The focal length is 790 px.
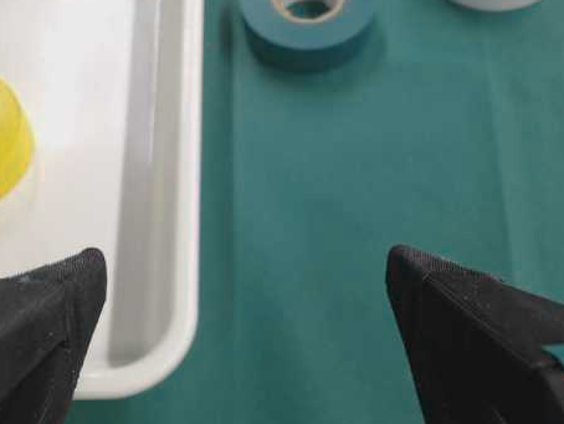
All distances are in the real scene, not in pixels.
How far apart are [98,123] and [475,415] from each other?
0.30 meters

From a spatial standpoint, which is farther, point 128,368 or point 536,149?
point 536,149

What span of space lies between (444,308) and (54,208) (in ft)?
0.90

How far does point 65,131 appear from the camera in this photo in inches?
15.38

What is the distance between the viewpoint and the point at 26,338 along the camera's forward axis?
0.391 ft

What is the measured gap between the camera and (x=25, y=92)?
0.40m

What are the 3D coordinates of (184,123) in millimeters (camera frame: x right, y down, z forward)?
(-42, -38, 343)

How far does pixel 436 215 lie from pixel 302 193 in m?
0.06

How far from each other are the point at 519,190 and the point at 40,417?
0.957ft

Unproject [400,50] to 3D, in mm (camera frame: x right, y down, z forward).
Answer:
(61, -84, 418)

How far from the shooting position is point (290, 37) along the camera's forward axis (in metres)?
0.40

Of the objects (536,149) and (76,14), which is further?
(76,14)

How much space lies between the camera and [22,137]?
14.53 inches

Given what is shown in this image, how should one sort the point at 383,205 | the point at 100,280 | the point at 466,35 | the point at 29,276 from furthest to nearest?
1. the point at 466,35
2. the point at 383,205
3. the point at 100,280
4. the point at 29,276

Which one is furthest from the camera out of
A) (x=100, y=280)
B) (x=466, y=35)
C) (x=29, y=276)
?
(x=466, y=35)

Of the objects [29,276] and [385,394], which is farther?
[385,394]

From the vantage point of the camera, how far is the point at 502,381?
0.11m

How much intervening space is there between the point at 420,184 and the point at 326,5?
0.12 m

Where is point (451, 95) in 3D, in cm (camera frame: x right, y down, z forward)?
(8.5, -5.8, 40.4)

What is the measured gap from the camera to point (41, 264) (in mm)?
354

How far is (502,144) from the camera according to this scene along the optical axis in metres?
0.39

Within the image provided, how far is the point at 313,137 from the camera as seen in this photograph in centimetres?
39.1

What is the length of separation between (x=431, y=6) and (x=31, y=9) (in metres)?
0.22
